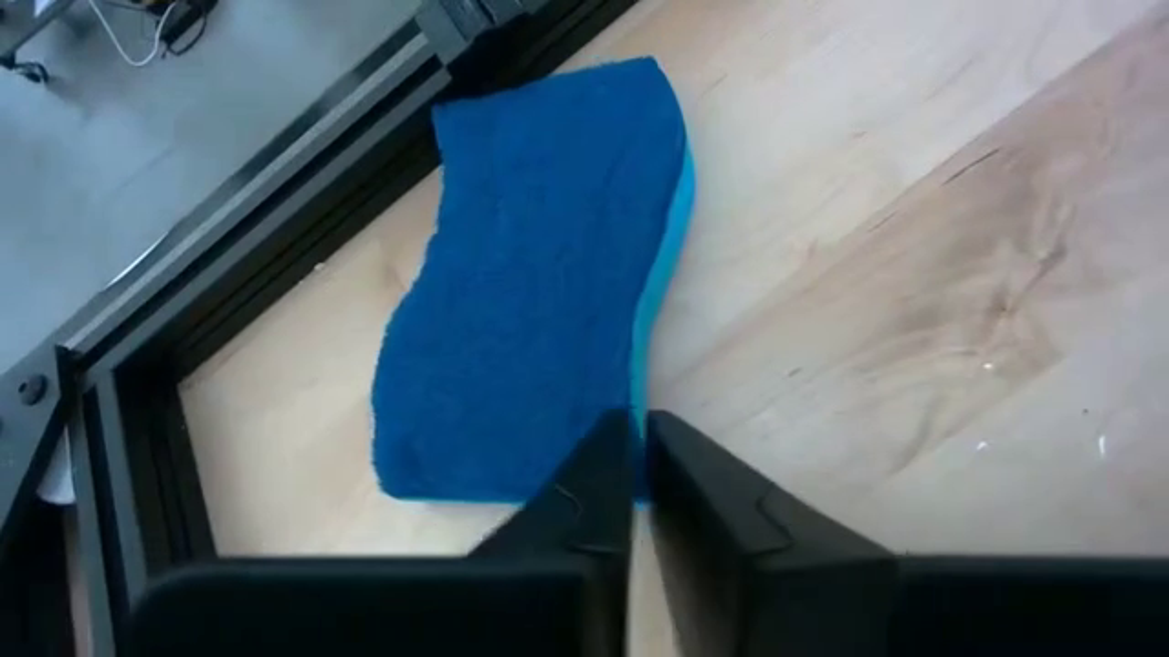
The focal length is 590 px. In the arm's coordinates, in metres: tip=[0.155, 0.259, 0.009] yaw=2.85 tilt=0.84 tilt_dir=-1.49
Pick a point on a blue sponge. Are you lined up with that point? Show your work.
Blue sponge: at (517, 334)
Where the gripper would land, going straight down: (665, 453)
Gap right in the image ≈ -0.029 m
Gap up in the image ≈ 0.026 m
Image right, in the arm's axes = (cos(yaw), sin(yaw)) = (cos(2.85), sin(2.85)) = (-0.958, 0.287)
Image up, in the arm's axes = (-sin(yaw), cos(yaw)) = (-0.287, -0.958)
Move = gap right × image right + gap up × image up = -0.029 × (-0.958, 0.287) + 0.026 × (-0.287, -0.958) = (0.020, -0.033) m
Target = tip + move = (0.155, 0.259) + (0.020, -0.033) = (0.175, 0.226) m
Distance to move = √(0.020² + (-0.033)²) = 0.039 m
Lined up (within 0.02 m)? 0.039 ≥ 0.02, so no
